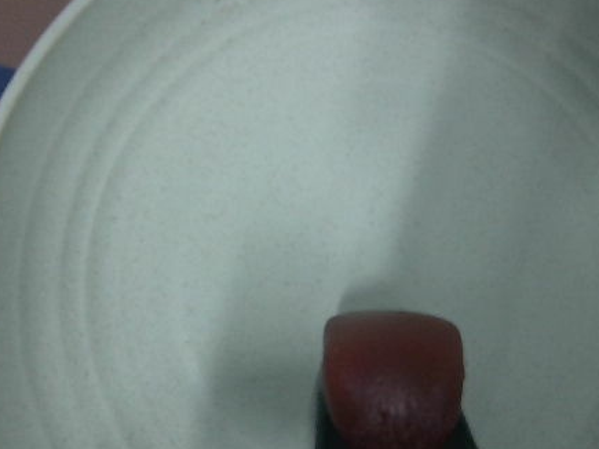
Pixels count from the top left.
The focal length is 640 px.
Comparing the point at [258, 307] and the point at [400, 430], the smaller distance from the camera belongs to the point at [400, 430].
The real-world distance between the point at [313, 408] and the point at [398, 69] is approximately 0.092 m.
By my estimate, the point at [19, 28] is 0.173 m from the camera.
The picture puts the point at [398, 69] at a depth of 0.168 m.
